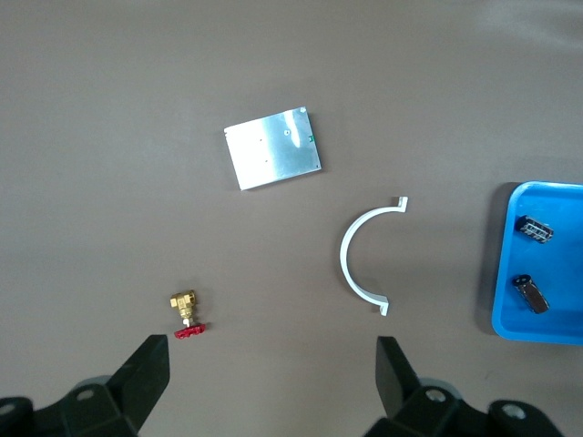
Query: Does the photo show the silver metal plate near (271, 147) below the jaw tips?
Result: No.
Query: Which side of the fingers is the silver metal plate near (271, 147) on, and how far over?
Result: To line the gripper up with the silver metal plate near (271, 147), it needs to move 2.5 cm left.
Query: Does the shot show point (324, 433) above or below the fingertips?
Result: In the shot, point (324, 433) is below the fingertips.
